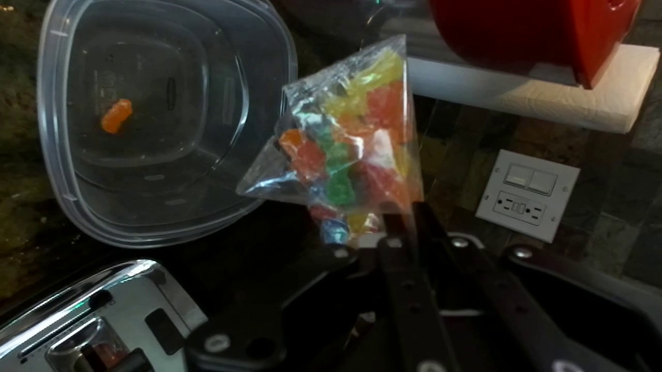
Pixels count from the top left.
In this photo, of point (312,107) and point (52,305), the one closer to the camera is point (312,107).
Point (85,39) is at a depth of 0.246 m.
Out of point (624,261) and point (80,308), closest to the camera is point (80,308).
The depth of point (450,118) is 0.657 m.
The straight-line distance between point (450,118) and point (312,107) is 0.528 m.
